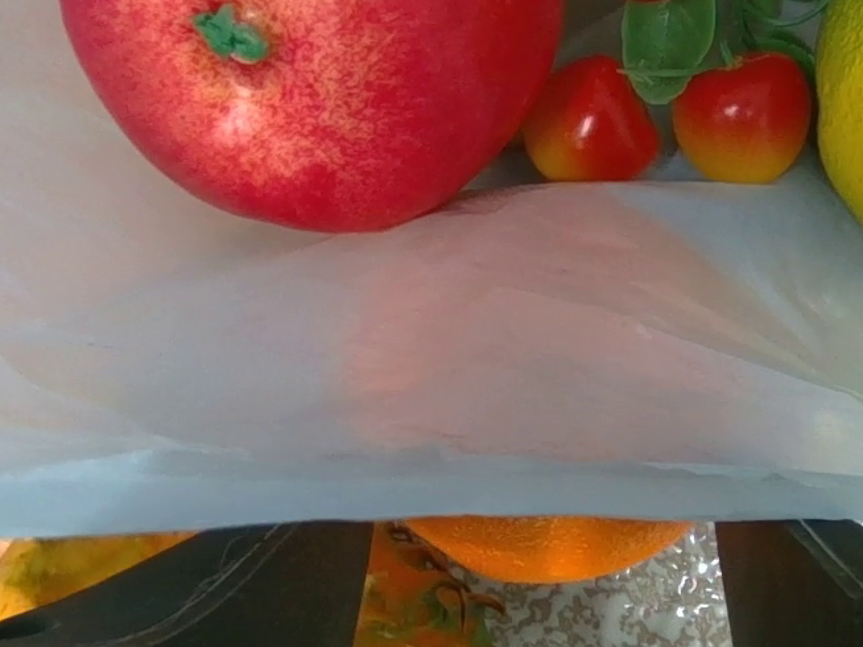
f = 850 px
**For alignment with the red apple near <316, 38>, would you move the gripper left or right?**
Pretty sure it's left.

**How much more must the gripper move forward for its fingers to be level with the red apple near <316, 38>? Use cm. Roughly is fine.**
About 2 cm, forward only.

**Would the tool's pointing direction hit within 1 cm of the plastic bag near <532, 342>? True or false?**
false

